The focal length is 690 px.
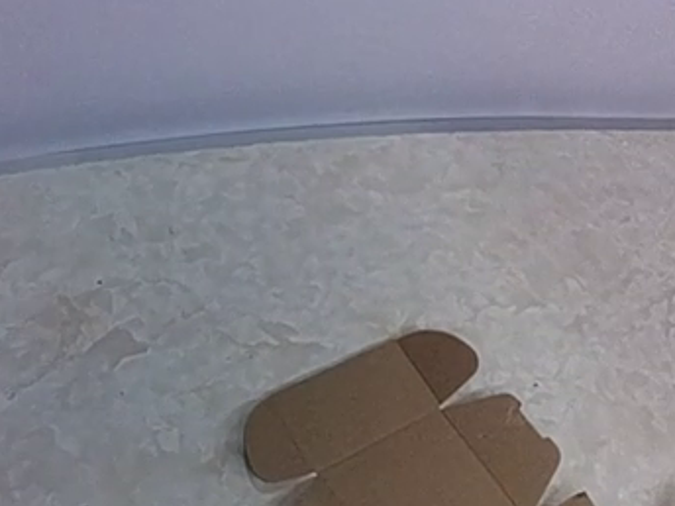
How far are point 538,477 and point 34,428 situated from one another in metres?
0.335

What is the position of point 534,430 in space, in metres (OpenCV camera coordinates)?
(0.140, 0.122, 0.463)

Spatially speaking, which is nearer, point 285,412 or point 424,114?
point 285,412

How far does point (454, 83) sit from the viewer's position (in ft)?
2.274

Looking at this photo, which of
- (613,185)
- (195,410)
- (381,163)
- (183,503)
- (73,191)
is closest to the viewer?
(183,503)

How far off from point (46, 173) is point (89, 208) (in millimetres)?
61

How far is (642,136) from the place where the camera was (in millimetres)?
774

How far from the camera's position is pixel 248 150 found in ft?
2.001

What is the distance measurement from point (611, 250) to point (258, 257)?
331 millimetres

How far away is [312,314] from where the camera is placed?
50.0cm

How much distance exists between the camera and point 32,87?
53.2cm

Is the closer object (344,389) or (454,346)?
(344,389)

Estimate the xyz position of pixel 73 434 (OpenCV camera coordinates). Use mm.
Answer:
(-164, 112, 400)

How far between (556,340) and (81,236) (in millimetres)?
380

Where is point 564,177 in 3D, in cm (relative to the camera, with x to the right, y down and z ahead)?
(23.0, -7.9, 68.0)

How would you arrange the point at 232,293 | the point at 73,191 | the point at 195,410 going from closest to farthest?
the point at 195,410 < the point at 232,293 < the point at 73,191

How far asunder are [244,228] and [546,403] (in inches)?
10.56

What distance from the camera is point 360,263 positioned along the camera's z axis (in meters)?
0.543

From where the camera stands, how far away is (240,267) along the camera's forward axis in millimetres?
516

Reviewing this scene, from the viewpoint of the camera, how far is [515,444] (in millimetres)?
451

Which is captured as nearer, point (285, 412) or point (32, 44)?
point (285, 412)

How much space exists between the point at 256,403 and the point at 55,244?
0.661ft

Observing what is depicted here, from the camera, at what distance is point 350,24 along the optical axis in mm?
598
